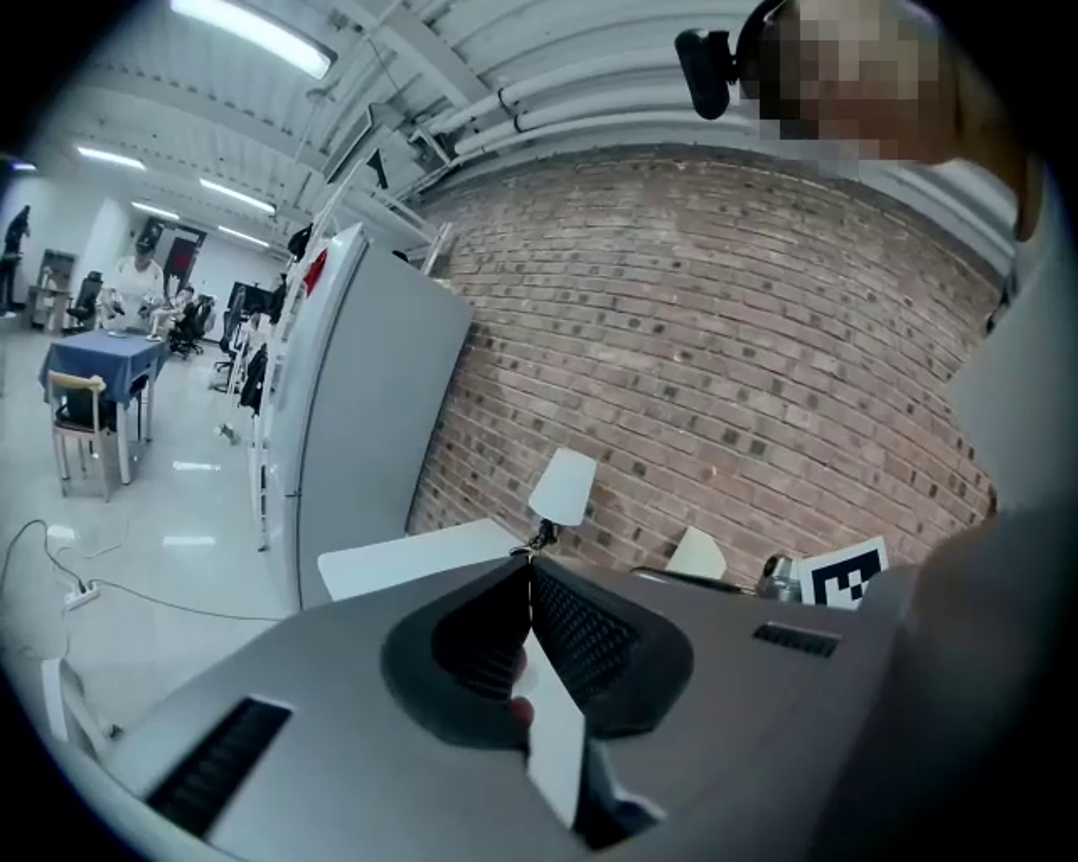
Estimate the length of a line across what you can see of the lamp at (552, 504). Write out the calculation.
True size ≈ 15.6 cm
Opposite edges: (529, 498), (584, 514)
Size in the image = √((584 - 529)² + (514 - 498)²) = 57 px
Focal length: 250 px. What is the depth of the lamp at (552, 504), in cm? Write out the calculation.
Distance = focal length · true size / size in the image = 250 · 15.6 / 57 = 68.4 cm
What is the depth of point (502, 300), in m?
1.025
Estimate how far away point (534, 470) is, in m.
0.876
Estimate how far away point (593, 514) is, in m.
0.762
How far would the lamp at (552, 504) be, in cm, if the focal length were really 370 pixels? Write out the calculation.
Distance = focal length · true size / size in the image = 370 · 15.6 / 57 = 101.3 cm
